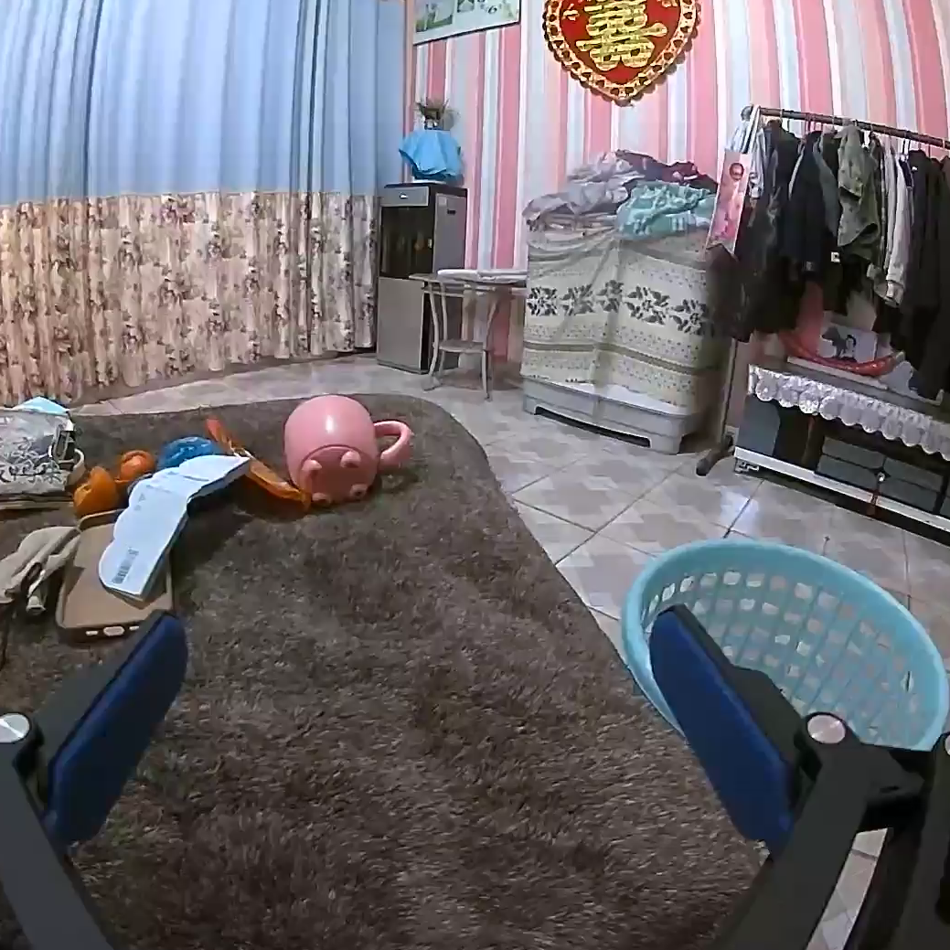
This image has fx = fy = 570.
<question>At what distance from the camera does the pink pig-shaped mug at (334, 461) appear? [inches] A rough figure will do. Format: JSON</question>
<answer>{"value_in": 17}</answer>
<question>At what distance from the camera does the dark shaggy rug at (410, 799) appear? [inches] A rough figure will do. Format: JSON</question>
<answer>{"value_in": 8}</answer>
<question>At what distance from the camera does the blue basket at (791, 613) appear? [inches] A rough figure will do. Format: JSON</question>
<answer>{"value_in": 15}</answer>
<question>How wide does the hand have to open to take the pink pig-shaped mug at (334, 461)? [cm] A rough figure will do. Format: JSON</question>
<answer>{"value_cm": 8}</answer>
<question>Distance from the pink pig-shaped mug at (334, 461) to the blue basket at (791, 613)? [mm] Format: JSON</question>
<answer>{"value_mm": 402}</answer>
